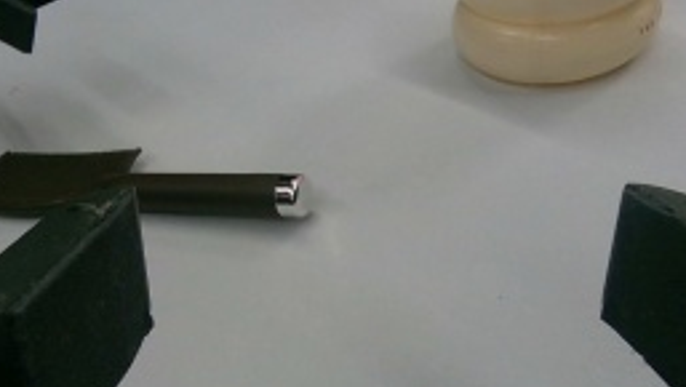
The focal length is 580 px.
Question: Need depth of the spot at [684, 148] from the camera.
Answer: 9.5 inches

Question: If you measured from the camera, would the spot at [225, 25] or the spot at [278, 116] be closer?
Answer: the spot at [278, 116]

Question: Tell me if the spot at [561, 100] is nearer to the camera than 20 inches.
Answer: yep

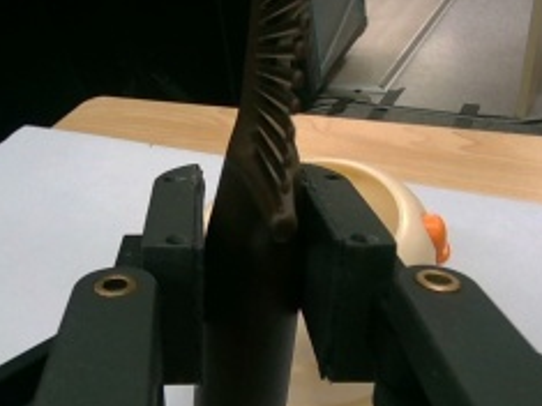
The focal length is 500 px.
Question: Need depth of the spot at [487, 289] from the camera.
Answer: 11.3 inches

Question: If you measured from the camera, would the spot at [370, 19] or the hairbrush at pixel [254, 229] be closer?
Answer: the hairbrush at pixel [254, 229]

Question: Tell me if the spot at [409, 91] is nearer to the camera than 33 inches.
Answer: nope

